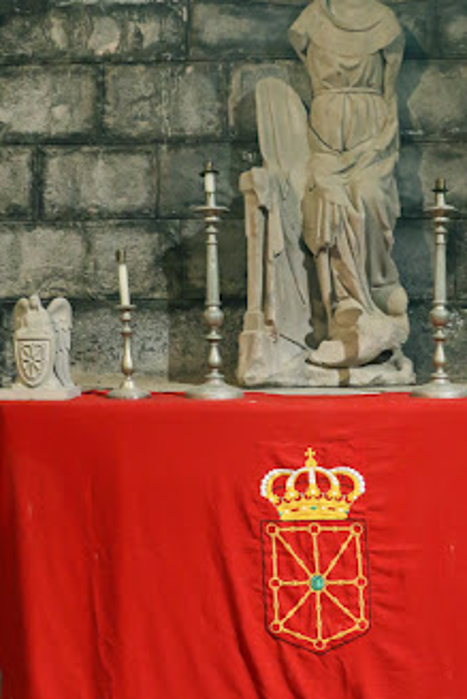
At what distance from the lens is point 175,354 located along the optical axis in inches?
167

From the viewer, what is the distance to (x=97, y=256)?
426 centimetres

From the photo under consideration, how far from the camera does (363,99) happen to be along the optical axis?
3840 millimetres

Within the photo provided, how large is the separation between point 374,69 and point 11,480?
1774 mm

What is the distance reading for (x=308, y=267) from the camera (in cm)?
385

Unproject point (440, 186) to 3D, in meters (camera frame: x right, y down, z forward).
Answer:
(0.58, -0.46, 3.32)

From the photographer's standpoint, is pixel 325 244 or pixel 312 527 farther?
pixel 325 244

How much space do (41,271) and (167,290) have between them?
0.45 m

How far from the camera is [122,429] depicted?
10.0ft

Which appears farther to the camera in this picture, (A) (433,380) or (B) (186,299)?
(B) (186,299)

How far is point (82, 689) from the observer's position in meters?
3.10

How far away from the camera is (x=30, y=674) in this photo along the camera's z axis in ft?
10.1

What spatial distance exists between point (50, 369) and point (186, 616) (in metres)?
0.81

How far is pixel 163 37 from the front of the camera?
423 cm

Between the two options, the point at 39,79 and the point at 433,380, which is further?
the point at 39,79

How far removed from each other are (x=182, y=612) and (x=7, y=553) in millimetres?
491

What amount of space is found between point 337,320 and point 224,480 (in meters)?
0.88

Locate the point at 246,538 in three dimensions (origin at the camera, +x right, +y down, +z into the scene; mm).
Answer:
(33, 483, 3035)

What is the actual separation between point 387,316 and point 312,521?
0.95m

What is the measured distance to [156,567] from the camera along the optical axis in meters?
3.06

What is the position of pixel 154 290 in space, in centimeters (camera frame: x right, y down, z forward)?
(-28, -21, 424)
